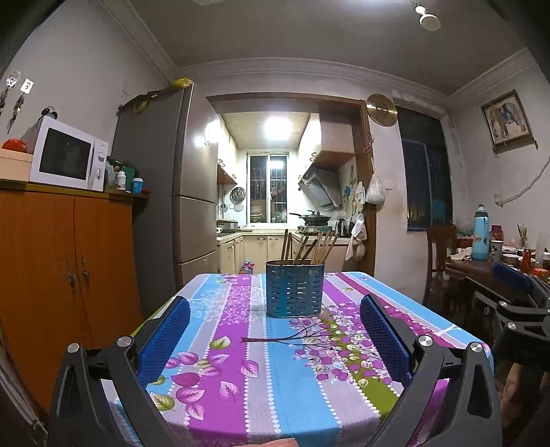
> which is nearer, the blue perforated utensil holder or the table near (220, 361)
The table
> Quick one: is the blue perforated utensil holder under 20 centimetres wide? Answer yes or no.
Yes
> What's the camera depth reading for the tall fridge (centimeters)?
99.8 centimetres
